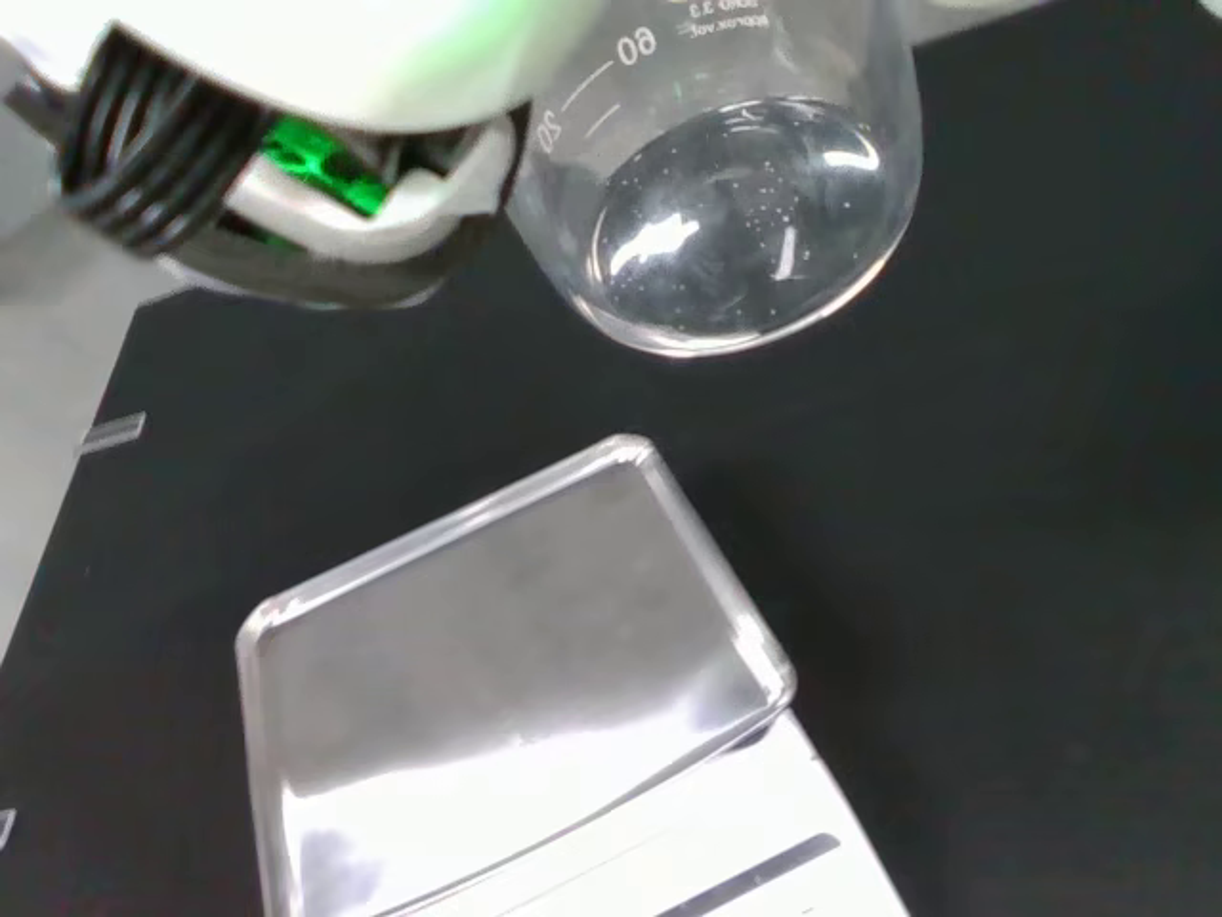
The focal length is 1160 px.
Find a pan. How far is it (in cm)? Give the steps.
Location: (508, 660)
Endpoints: (252, 799), (730, 569)
Size in pixels = √((730 - 252)² + (799 - 569)²) = 530 px
Physical size ≈ 18.7 cm
Distance from the camera = focal length · physical size / size in pixels = 1160 · 18.7 / 530 = 40.9 cm
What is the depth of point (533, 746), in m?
0.394
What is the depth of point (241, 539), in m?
0.598
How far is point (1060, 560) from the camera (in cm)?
39.5
